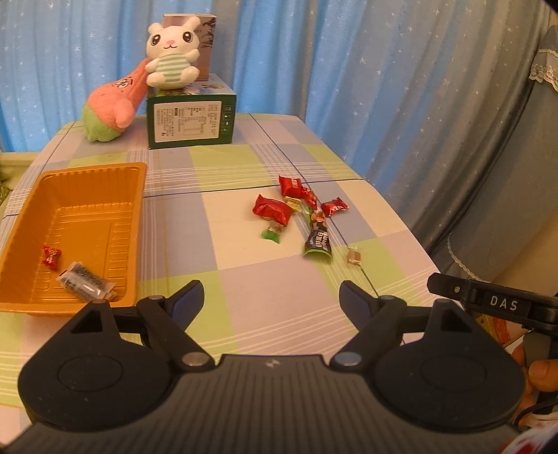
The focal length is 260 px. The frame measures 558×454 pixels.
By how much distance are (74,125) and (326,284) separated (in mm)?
830

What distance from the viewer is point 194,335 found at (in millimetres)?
278

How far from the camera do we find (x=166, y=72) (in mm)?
468

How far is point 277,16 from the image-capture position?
0.688 metres

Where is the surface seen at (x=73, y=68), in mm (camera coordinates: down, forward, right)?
(-583, 642, -761)

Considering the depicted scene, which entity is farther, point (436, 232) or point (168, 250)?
point (436, 232)

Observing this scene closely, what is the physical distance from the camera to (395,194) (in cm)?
121.8

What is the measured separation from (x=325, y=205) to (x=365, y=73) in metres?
0.633

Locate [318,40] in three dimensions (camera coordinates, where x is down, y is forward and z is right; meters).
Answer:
(-0.614, 0.723, 0.160)

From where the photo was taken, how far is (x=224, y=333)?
11.35 inches

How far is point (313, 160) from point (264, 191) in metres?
0.196

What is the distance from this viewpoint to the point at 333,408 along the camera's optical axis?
0.142 ft

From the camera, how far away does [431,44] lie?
2.259 feet

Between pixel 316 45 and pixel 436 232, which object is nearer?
pixel 316 45

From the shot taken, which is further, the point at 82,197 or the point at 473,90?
the point at 473,90

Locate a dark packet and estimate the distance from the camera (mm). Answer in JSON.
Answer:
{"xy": [85, 285], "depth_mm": 258}

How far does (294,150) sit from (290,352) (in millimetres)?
507

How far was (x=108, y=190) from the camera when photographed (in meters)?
0.385

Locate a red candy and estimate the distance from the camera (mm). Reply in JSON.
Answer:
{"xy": [51, 258], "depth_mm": 272}

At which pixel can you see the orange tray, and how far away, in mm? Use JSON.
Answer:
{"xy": [136, 223], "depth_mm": 300}

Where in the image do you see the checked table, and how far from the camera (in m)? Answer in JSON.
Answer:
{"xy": [244, 279], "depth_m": 0.353}
